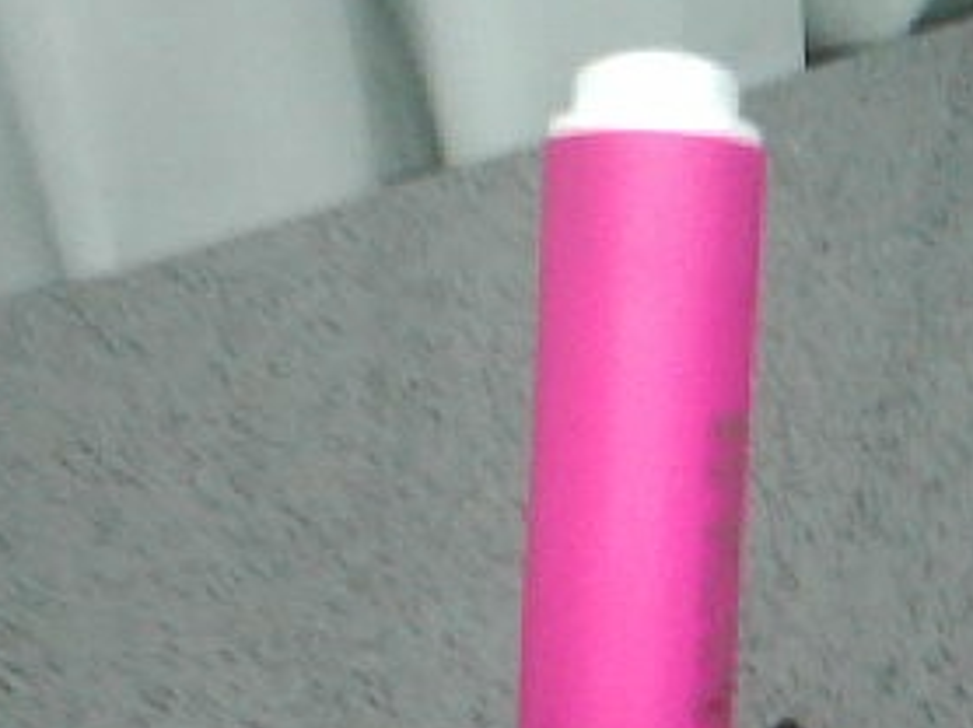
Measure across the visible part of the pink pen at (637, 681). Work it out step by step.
Physical size ≈ 1.3 cm
Endpoints: (522, 675), (732, 686)
Size in the image = sqrt((732 - 522)^2 + (686 - 675)^2) = 210 px
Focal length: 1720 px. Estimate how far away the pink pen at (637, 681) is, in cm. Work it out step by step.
Depth = focal length * physical size / size in the image = 1720 * 1.3 / 210 = 10.6 cm
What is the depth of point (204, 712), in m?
0.357
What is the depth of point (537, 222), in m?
0.491
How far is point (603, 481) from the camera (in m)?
0.102
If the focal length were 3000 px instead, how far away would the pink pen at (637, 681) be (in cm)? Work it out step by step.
Depth = focal length * physical size / size in the image = 3000 * 1.3 / 210 = 18.6 cm
